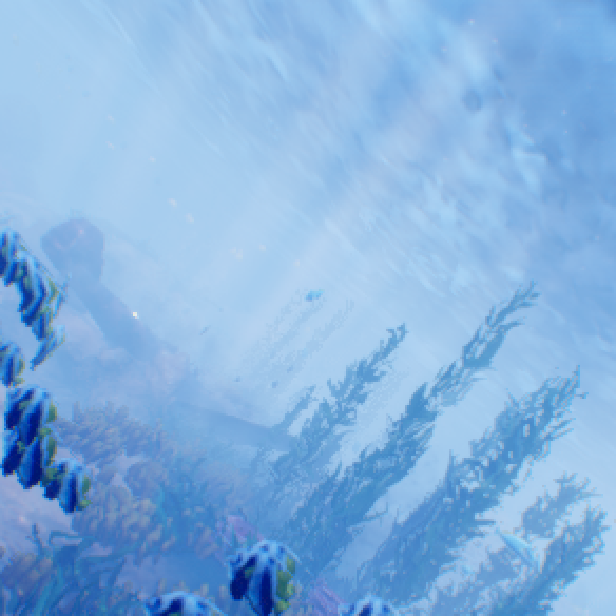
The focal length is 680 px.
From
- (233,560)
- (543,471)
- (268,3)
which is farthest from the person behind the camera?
(543,471)

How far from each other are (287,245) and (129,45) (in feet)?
93.2

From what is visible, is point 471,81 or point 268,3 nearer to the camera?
point 471,81

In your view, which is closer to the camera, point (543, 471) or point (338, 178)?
point (338, 178)

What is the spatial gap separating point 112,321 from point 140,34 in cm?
2392

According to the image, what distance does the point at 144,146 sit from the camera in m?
68.2

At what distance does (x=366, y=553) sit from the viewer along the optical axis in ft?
82.7

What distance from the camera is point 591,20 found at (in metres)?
12.9

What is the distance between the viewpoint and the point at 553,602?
37.4 meters

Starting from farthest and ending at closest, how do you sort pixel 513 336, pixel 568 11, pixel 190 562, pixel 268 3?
pixel 513 336, pixel 268 3, pixel 568 11, pixel 190 562

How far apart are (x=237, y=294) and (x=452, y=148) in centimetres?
4794

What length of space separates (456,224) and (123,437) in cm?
1706

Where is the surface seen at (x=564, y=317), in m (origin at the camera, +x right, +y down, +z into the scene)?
(10.16, 0.52, 26.45)

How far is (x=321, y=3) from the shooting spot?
67.7 feet

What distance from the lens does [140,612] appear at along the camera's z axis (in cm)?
996

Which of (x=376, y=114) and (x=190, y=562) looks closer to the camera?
(x=190, y=562)

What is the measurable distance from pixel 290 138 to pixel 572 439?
27455mm

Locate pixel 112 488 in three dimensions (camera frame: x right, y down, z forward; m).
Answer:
(-3.54, 3.35, 12.11)

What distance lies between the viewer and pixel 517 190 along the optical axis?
20.6m

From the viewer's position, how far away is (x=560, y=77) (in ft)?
48.7

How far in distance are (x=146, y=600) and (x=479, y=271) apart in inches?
1041

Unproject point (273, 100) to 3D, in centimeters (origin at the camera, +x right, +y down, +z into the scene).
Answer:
(-148, -906, 3222)

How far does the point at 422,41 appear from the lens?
18000 mm
